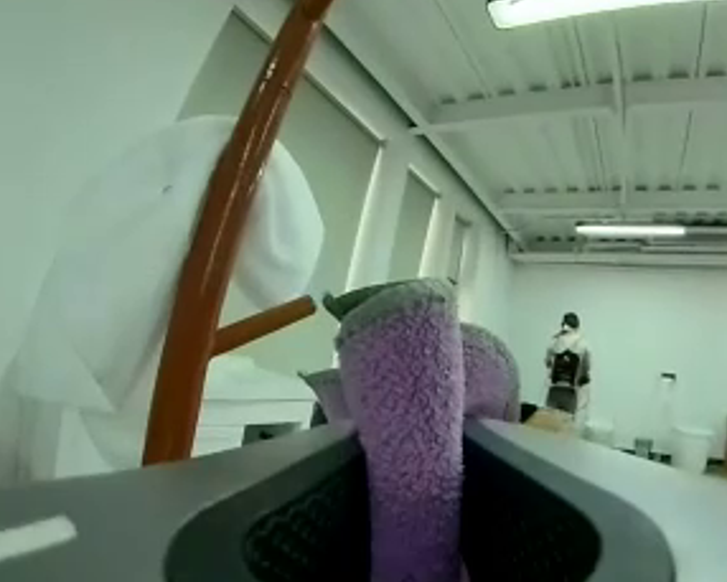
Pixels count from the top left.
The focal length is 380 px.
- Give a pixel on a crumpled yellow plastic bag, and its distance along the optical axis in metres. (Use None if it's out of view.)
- None
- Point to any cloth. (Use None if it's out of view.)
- <410, 438>
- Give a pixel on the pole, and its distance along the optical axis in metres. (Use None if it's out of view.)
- <242, 184>, 0.3 m
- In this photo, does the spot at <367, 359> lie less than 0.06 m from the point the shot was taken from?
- No
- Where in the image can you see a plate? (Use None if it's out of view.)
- None
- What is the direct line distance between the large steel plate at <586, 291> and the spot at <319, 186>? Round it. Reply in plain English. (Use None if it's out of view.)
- None
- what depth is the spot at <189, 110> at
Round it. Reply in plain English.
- 1.6 m.
